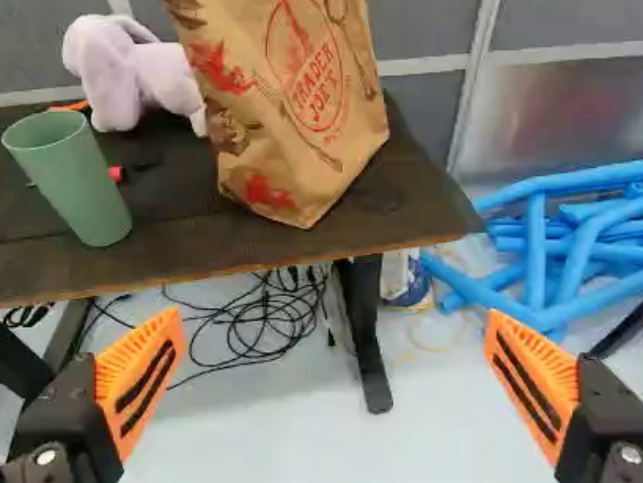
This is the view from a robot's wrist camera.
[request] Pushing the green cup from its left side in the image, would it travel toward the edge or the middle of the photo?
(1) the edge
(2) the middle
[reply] (2)
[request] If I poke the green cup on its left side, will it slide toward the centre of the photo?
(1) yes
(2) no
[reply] (1)
